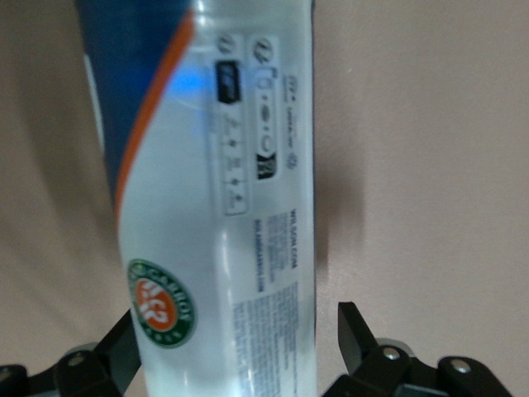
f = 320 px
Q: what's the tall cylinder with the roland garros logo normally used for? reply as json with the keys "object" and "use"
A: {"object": "tennis ball can", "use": "storing tennis balls"}
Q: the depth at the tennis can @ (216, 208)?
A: 3.5 inches.
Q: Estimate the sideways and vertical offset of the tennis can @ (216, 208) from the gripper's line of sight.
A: Left: 0.2 inches, up: 2.6 inches.
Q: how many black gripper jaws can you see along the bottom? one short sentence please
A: there are two black gripper jaws.
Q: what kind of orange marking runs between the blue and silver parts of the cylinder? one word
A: stripe
